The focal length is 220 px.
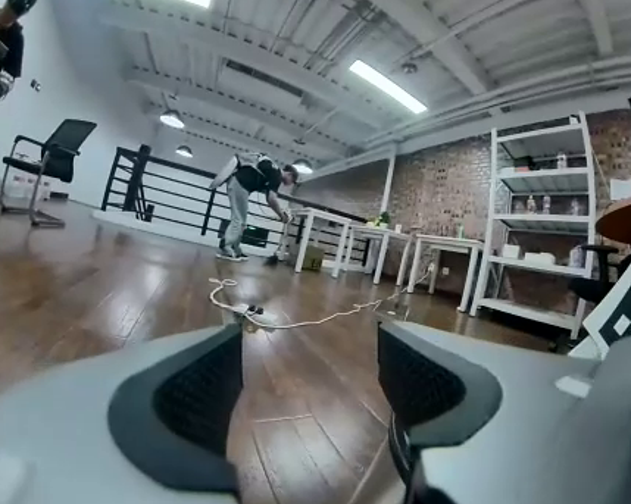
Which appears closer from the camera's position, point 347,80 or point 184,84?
point 347,80

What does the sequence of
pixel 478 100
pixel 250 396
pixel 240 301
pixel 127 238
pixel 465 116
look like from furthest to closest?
pixel 465 116, pixel 478 100, pixel 127 238, pixel 240 301, pixel 250 396

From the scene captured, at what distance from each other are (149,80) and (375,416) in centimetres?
575.9

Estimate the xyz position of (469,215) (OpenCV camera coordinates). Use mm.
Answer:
(2105, -444, 2646)

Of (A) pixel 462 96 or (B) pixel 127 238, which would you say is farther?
(A) pixel 462 96

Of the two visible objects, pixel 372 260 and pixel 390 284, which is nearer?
pixel 390 284

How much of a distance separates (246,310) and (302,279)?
1171 mm

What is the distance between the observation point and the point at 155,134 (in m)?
4.39

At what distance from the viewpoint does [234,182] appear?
224.2 cm

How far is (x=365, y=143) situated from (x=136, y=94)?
5488mm

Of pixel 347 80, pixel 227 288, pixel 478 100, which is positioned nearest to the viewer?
pixel 227 288

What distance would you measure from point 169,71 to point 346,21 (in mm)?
3572

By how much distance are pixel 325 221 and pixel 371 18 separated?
100.79 inches

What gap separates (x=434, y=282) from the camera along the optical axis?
118.07 inches

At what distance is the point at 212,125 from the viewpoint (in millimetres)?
4988

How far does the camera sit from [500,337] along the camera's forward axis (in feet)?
4.51

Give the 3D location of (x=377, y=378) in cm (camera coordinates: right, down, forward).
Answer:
(21.7, 45.4, 74.0)

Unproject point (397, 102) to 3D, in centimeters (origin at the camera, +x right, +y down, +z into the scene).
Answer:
(143.6, -251.4, 311.9)

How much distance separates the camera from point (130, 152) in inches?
87.03

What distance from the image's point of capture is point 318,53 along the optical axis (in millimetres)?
2386

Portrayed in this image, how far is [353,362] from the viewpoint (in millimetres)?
832

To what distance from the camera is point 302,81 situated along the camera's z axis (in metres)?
2.77

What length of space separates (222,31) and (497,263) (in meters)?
4.74
